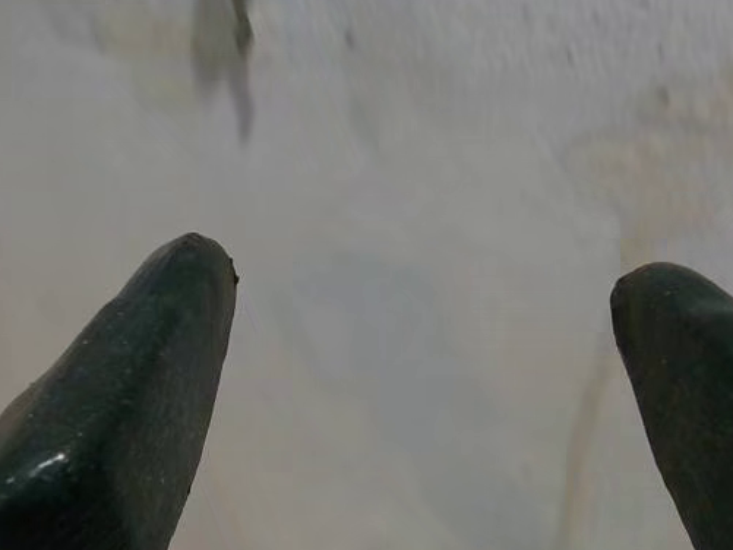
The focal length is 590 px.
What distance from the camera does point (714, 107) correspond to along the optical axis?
0.183 metres

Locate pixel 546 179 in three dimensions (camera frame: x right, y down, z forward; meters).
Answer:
(0.068, -0.036, 0.221)

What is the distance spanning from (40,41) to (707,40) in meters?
0.294

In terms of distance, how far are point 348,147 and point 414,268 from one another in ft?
0.207

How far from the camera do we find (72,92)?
306mm

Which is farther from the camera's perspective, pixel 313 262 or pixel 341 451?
pixel 341 451

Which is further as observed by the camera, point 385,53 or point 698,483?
point 385,53

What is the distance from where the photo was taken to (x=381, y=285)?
11.37 inches

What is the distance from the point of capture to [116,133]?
1.013ft

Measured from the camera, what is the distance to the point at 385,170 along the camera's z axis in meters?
0.250

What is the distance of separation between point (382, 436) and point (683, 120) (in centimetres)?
24.1

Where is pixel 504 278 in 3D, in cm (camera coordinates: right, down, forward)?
(5.9, 0.1, 25.4)

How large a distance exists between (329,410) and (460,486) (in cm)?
8.9

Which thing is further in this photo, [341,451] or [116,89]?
[341,451]

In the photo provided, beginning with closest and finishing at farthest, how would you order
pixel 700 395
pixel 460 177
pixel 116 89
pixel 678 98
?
pixel 700 395, pixel 678 98, pixel 460 177, pixel 116 89

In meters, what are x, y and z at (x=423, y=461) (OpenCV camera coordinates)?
(0.034, 0.109, 0.353)

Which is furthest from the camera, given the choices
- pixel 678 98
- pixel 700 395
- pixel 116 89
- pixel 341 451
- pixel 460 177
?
pixel 341 451

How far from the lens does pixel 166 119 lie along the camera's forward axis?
0.944ft

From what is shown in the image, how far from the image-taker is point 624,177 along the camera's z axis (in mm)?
208

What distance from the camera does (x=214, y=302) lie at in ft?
0.292

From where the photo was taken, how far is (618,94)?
194mm

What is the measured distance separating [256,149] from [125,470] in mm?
227

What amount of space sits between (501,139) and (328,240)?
0.102 m
